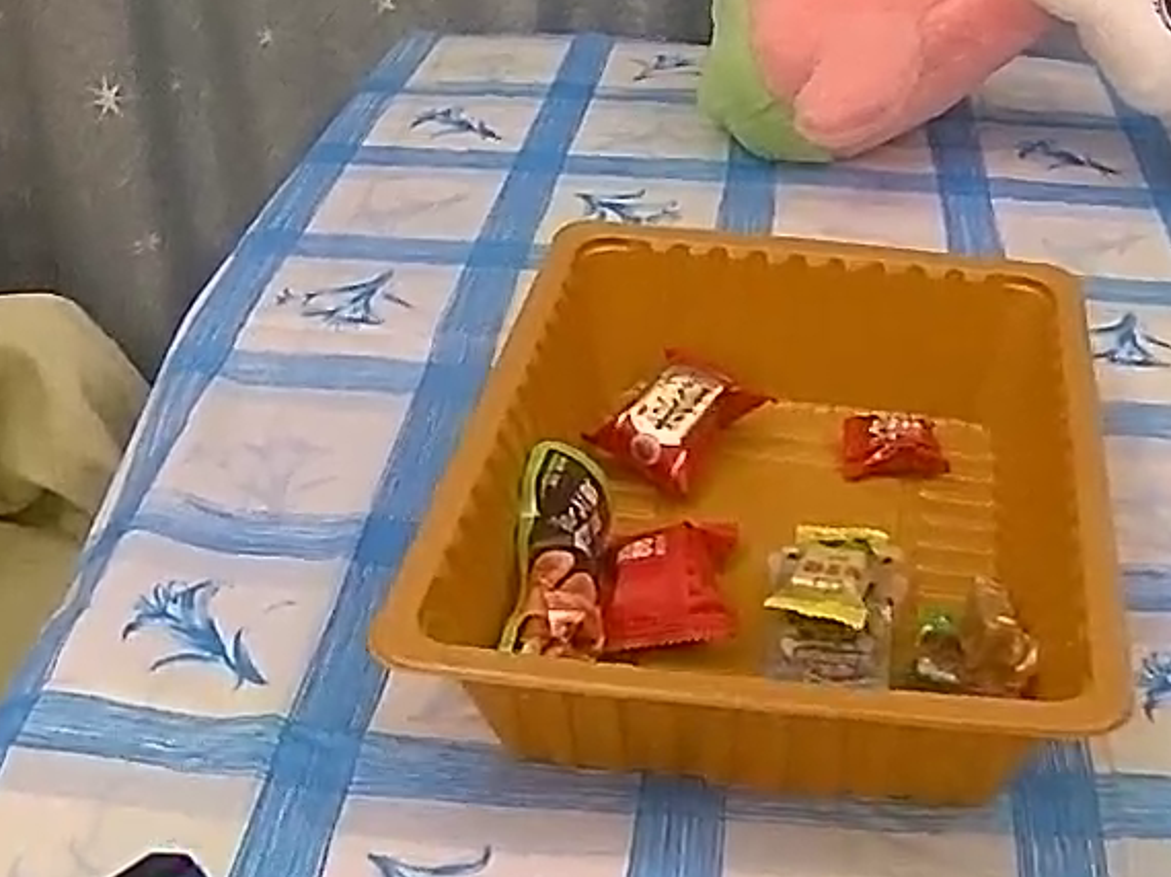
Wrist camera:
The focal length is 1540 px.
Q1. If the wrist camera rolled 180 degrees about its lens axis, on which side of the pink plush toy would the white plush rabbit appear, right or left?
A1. left

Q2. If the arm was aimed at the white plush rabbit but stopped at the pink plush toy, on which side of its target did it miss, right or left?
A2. left

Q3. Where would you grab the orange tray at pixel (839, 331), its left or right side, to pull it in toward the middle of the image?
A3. left

